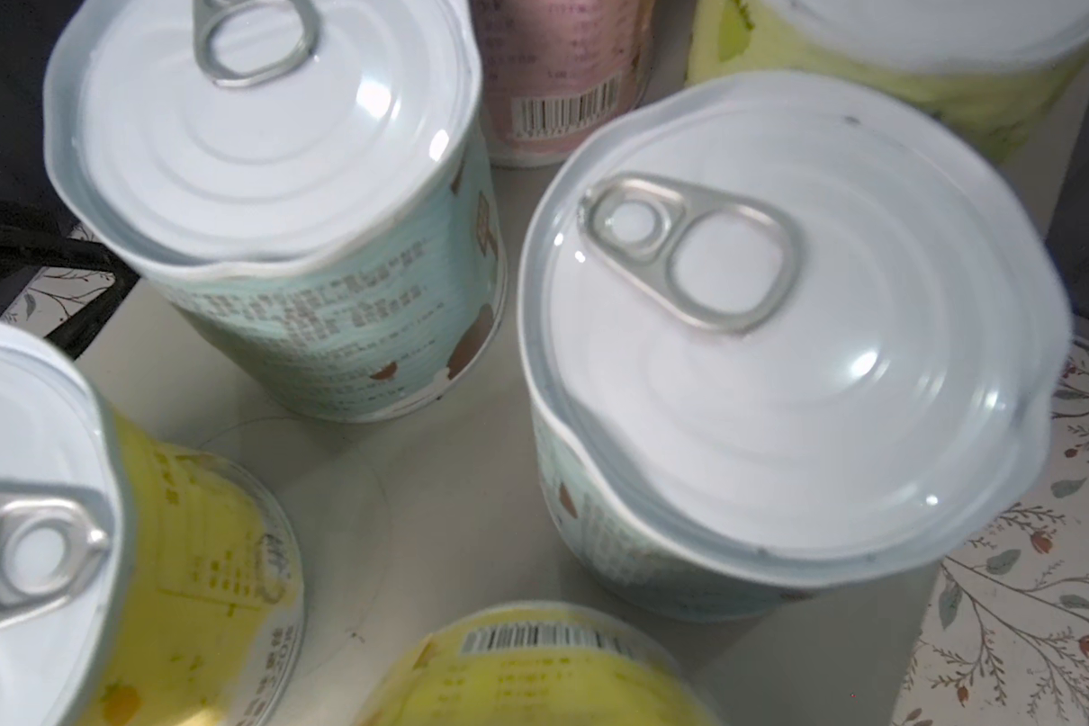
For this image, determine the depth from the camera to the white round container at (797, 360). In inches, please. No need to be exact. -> 3 inches
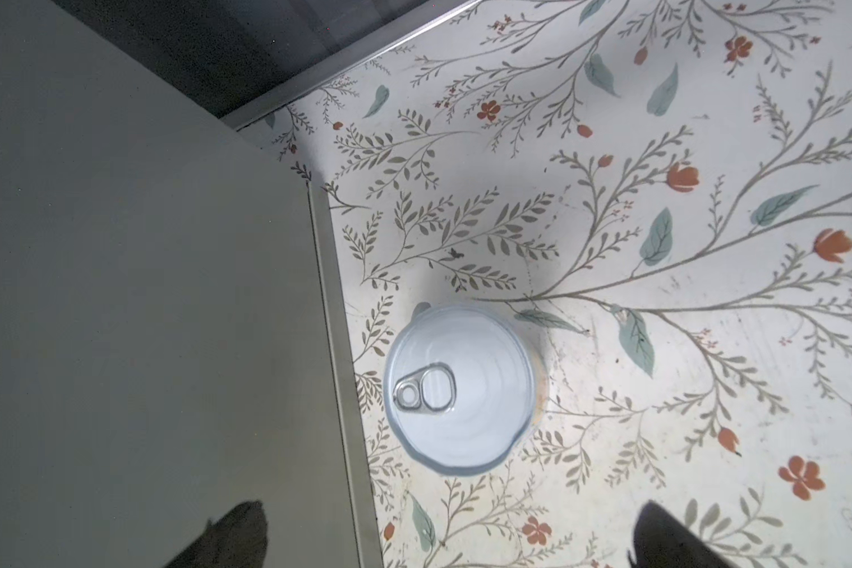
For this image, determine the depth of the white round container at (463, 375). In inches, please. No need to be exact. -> 7 inches
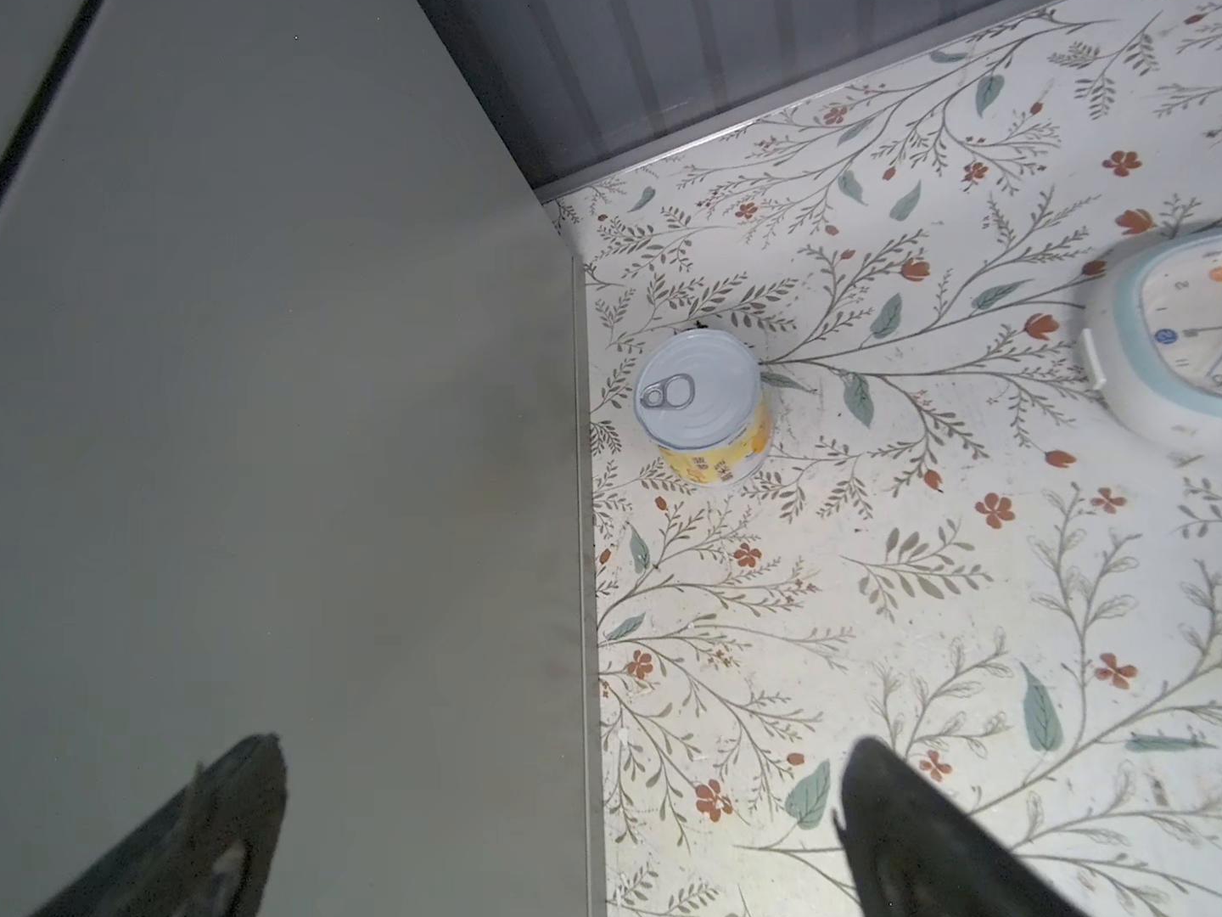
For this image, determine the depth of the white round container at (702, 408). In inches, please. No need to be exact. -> 13 inches
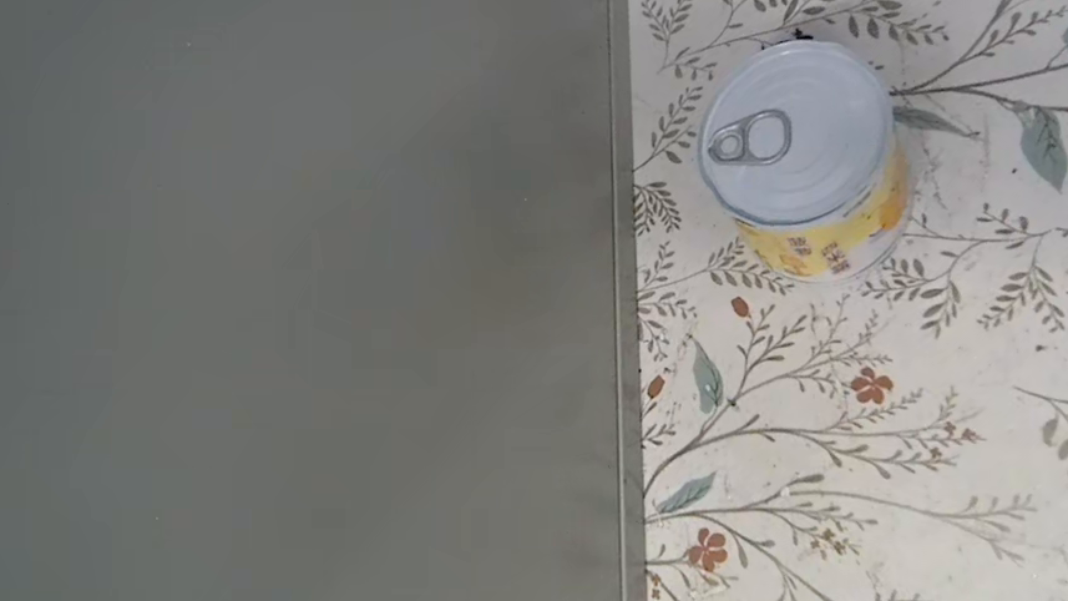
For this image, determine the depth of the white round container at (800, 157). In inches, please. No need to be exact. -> 12 inches
